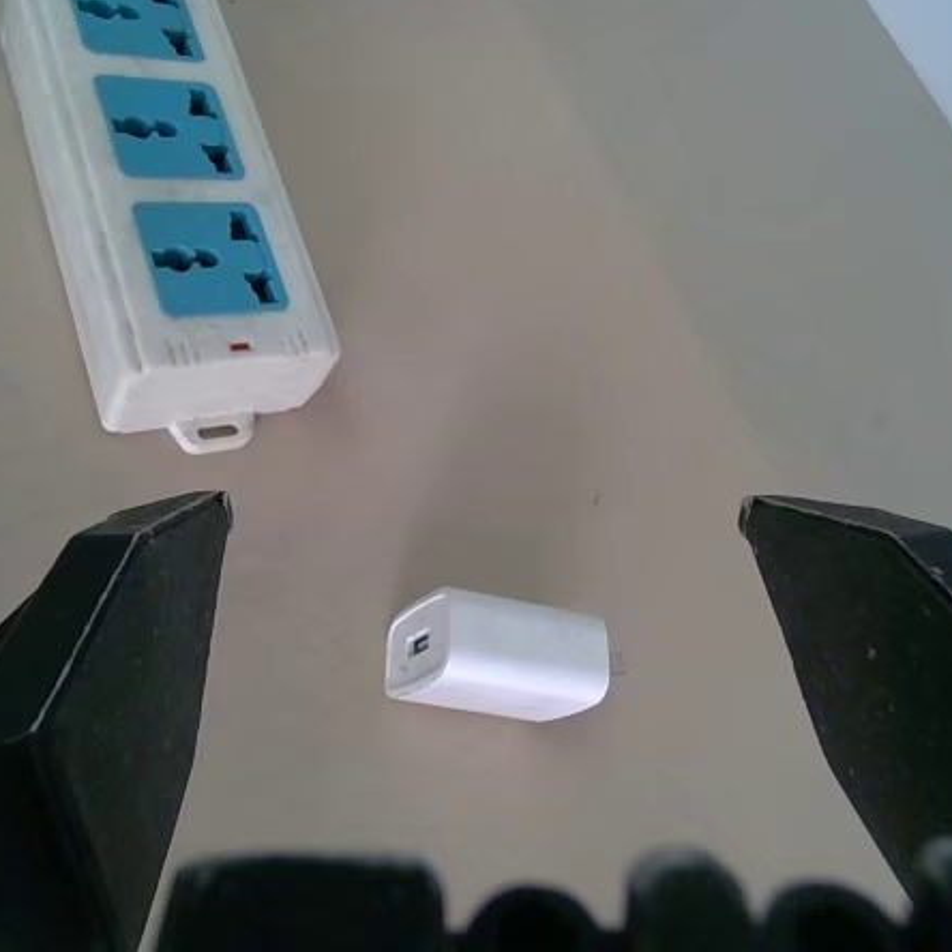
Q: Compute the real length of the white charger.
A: 5.9 cm
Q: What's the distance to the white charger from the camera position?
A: 20.7 cm
